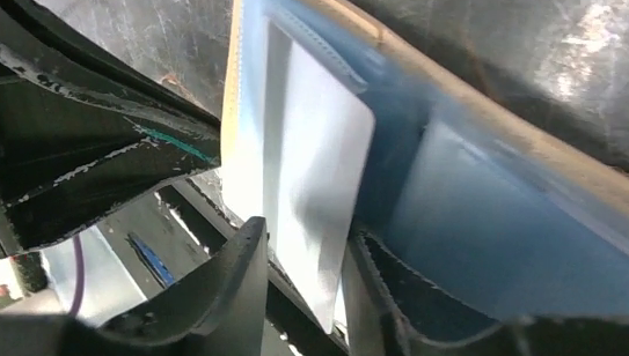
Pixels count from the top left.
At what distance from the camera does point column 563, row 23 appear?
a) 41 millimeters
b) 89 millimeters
b)
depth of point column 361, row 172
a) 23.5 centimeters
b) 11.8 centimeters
b)
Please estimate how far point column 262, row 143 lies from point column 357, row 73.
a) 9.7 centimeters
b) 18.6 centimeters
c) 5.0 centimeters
c)
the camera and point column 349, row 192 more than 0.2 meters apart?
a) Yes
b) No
b)
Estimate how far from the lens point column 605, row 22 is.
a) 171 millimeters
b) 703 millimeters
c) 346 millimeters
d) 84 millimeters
d)
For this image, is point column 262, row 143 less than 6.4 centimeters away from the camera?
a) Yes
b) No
b)
